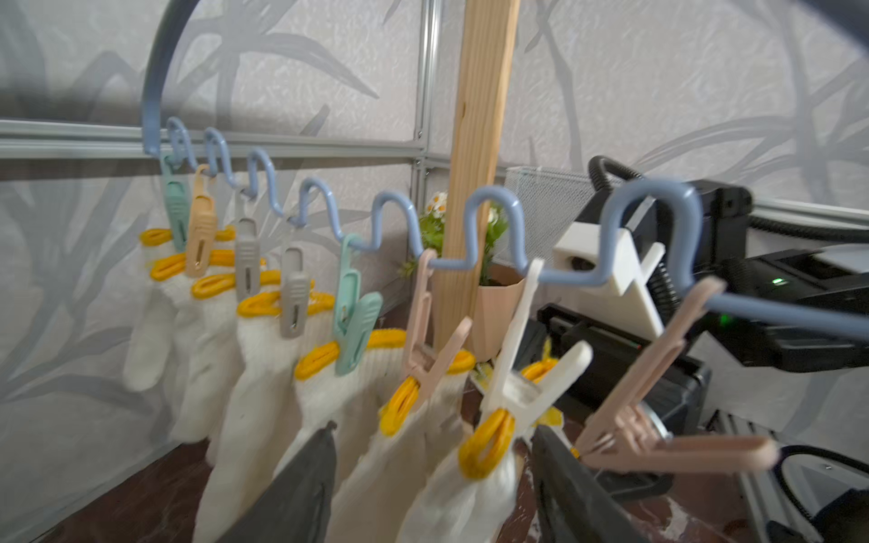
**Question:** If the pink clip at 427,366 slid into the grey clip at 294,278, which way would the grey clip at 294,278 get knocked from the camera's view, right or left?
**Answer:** left

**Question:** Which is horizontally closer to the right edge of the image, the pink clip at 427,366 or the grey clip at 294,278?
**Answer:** the pink clip

